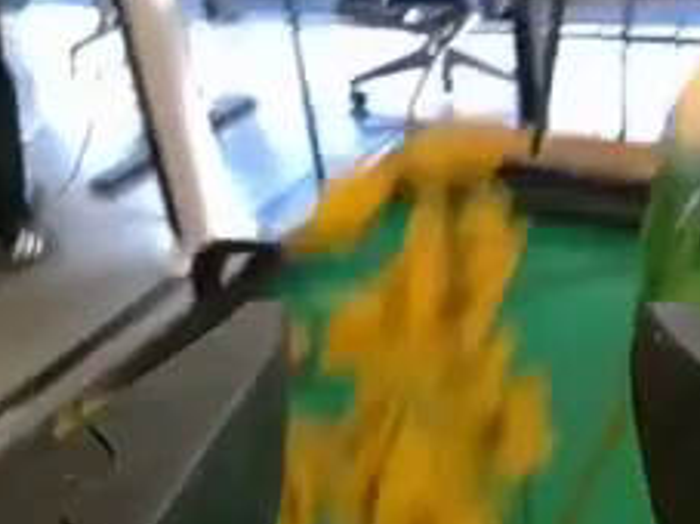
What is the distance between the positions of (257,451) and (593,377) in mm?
597

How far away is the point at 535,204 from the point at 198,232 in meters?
1.918

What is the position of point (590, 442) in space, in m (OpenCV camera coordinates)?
(0.144, 0.107, 0.610)

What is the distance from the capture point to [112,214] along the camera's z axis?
10.033 feet

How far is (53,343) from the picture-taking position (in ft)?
8.070

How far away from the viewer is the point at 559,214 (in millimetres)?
851

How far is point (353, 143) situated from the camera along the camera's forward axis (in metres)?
3.287

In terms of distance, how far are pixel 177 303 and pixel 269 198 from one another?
57.7cm

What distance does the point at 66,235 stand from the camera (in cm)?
297.2

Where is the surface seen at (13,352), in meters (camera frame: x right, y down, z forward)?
(-0.817, 0.217, 2.442)

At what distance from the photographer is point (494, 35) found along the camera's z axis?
3378 millimetres

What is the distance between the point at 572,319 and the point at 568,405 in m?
0.097

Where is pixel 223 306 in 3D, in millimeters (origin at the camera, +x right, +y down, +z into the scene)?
(-99, 34, 785)

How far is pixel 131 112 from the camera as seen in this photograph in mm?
3700

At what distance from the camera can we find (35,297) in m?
2.676

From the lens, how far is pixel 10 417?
2.211 metres
